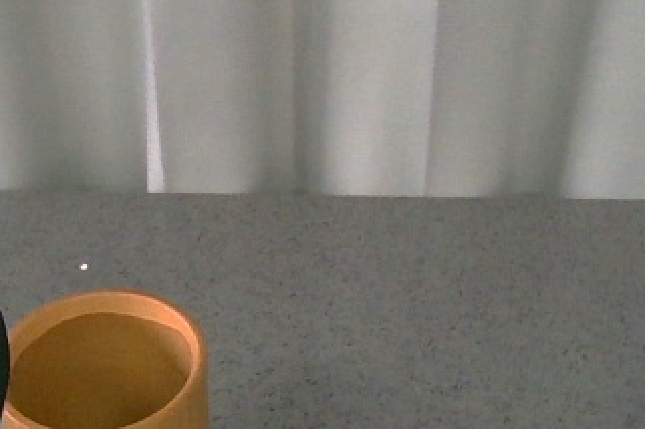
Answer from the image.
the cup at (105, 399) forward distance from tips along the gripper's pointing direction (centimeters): 17.9
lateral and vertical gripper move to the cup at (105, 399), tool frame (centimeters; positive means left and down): (7.6, 20.5)
